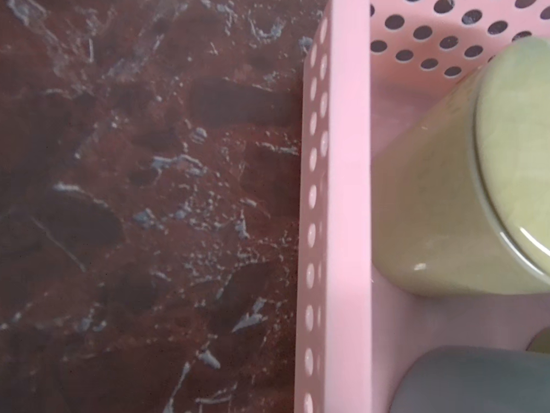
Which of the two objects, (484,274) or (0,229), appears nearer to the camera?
(484,274)

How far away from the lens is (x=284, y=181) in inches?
6.80

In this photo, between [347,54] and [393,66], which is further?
[393,66]

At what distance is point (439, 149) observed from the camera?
11.3 centimetres

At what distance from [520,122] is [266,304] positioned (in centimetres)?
11.4

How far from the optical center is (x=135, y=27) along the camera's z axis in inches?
6.87

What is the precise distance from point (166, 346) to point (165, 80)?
4.06 inches

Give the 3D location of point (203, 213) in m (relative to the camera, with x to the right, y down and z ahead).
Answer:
(-0.028, 0.003, 0.162)

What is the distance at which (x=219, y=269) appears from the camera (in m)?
0.16

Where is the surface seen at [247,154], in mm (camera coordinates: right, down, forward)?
(-11, -21, 172)

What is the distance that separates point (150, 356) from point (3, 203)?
0.07m

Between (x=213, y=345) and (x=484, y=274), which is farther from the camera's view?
(x=213, y=345)

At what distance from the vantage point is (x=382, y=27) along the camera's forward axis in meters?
0.16

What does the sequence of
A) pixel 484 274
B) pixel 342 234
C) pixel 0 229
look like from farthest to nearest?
pixel 0 229 → pixel 484 274 → pixel 342 234

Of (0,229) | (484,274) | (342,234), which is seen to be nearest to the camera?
(342,234)

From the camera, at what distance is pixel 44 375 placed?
0.451 ft

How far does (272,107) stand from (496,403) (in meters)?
0.15

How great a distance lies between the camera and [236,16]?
187 mm

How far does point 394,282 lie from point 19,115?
0.16 metres

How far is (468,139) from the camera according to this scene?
0.10m

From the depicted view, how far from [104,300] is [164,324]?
2.2cm

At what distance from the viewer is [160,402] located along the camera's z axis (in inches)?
5.58

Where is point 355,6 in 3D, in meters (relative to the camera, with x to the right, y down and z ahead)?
(0.022, -0.050, 0.100)
